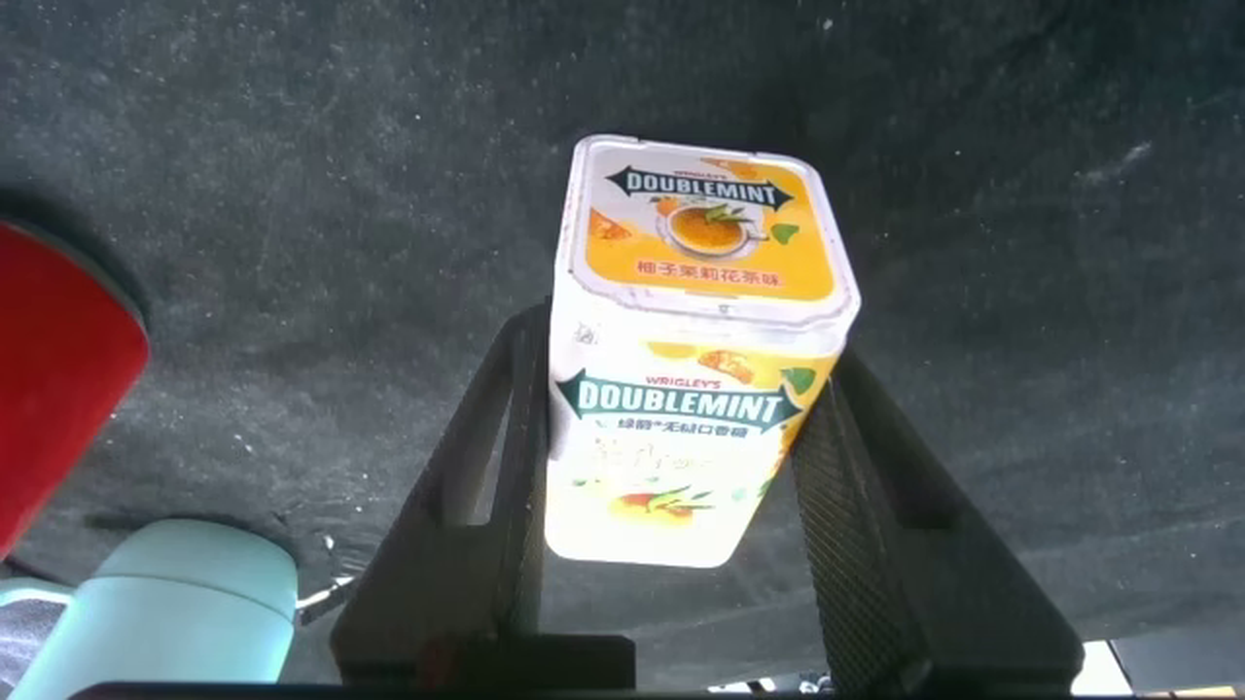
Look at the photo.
[INFO] the yellow-and-white Doublemint box at (693, 389) distance from lens (inches): 4.1
[INFO] grip width for the yellow-and-white Doublemint box at (693, 389) (inches): 1.8
